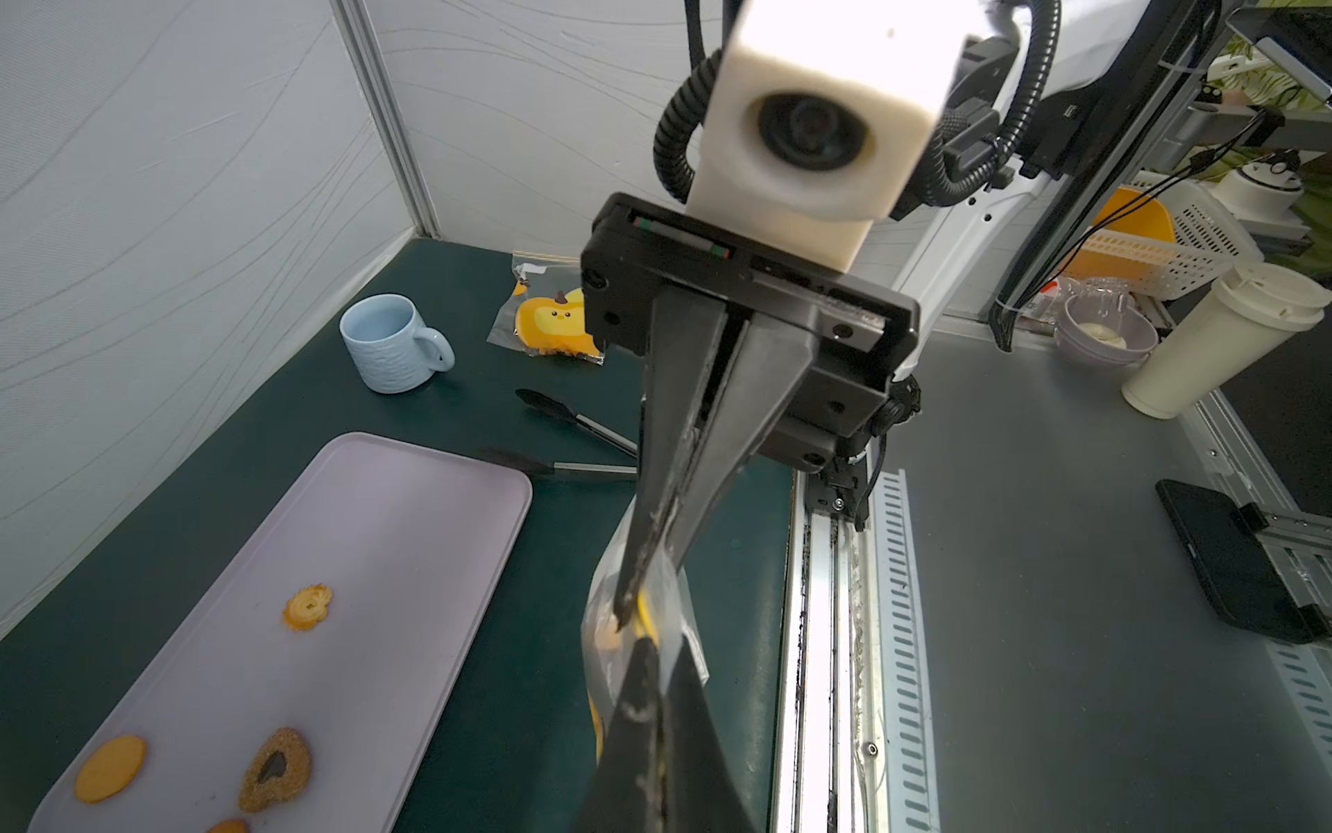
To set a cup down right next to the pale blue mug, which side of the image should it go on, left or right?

Left

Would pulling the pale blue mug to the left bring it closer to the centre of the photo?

No

